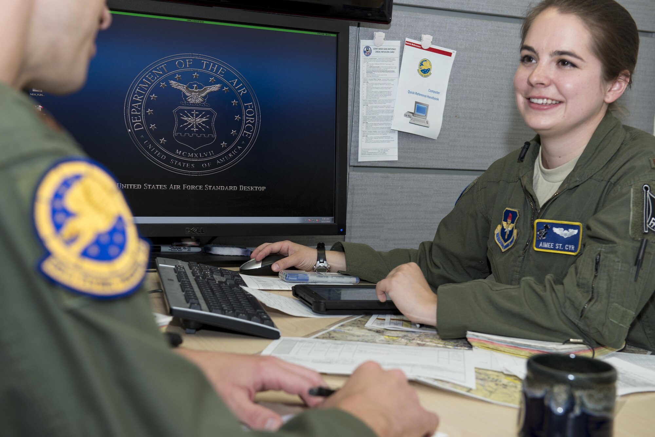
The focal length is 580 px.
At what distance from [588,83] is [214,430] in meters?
1.03

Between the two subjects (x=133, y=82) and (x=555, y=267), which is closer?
(x=555, y=267)

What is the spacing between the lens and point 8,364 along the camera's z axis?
0.90 ft

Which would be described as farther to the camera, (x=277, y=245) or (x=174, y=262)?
(x=277, y=245)

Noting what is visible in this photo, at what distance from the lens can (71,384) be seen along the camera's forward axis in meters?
0.29

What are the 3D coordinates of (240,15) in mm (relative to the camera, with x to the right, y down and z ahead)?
(-201, -466, 1330)

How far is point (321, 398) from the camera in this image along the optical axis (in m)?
0.54

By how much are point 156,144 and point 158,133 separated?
1.0 inches

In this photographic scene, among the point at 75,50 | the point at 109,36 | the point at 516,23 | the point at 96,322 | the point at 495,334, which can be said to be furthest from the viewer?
the point at 516,23

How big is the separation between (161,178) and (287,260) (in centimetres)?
34

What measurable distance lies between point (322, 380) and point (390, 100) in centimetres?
110

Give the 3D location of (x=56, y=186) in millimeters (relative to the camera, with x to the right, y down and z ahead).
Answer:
(-140, -17, 298)

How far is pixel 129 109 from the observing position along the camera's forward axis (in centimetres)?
127

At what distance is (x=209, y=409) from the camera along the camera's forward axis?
34 cm

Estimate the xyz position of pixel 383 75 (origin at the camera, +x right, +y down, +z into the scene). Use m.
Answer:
(0.15, -0.38, 1.53)

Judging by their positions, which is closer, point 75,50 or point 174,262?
point 75,50

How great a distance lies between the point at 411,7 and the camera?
155cm

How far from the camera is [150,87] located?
128cm

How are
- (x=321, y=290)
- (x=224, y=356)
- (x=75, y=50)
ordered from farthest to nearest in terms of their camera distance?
(x=321, y=290)
(x=224, y=356)
(x=75, y=50)

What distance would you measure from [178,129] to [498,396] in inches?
37.4

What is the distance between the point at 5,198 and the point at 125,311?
0.09 meters

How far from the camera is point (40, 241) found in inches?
11.3

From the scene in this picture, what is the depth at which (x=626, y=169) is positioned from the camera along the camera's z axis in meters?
1.00
